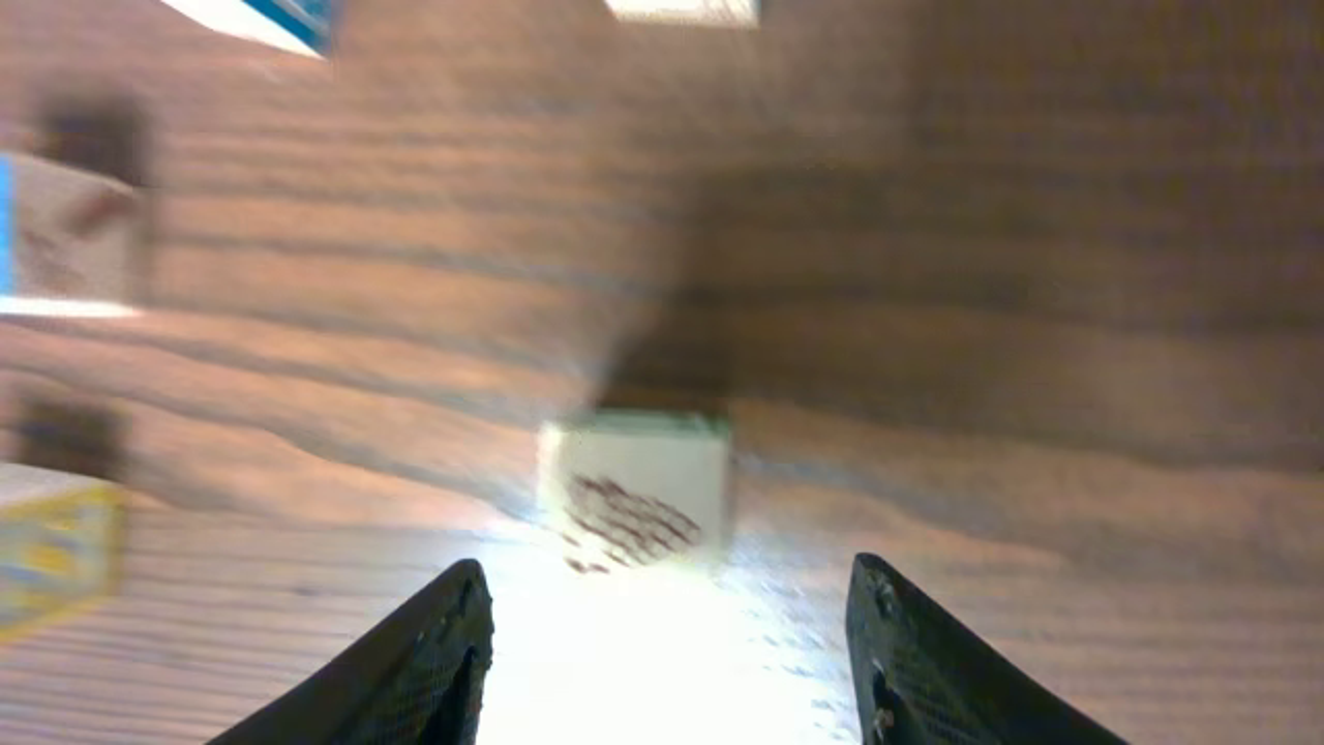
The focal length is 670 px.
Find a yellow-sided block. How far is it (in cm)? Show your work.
Position in the image: (63, 508)
Endpoints: (61, 472), (61, 613)
Apparent size = 613 - 472 = 141 px
True size ≈ 3.1 cm
Distance = focal length · true size / apparent size = 670 · 3.1 / 141 = 14.7 cm
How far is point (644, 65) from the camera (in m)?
0.140
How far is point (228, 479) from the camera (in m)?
0.156
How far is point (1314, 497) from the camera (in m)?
0.126
